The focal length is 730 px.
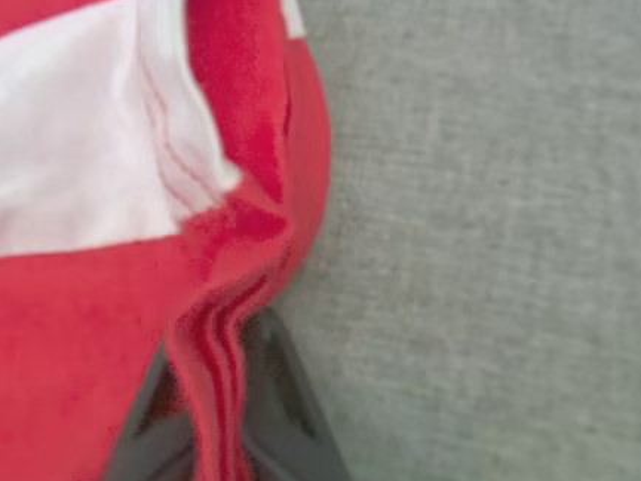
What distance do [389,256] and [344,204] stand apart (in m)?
0.010

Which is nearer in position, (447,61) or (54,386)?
(54,386)

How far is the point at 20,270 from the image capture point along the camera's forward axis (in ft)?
0.332

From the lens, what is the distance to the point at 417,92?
0.114 metres

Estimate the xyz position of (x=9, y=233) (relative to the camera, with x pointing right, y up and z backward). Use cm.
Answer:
(-4.6, 0.1, -10.4)

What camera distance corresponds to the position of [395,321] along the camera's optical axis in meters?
0.097

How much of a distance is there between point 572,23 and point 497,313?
0.164 ft

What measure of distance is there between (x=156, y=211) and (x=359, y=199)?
2.9 centimetres

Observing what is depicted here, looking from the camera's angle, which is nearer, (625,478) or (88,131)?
(625,478)

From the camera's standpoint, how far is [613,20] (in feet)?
0.388

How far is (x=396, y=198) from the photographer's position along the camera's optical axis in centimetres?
10.6

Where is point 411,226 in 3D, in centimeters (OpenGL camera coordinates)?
(1.2, 0.2, -10.3)

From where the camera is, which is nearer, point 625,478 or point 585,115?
point 625,478

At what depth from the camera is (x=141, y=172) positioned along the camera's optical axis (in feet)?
0.350

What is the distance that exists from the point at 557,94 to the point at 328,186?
0.036m

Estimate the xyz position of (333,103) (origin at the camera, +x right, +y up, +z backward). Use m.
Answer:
(0.002, 0.021, -0.114)

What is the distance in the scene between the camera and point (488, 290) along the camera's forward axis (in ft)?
0.324

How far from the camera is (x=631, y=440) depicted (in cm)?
9.0

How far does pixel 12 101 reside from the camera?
0.109 metres

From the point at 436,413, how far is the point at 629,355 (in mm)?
25
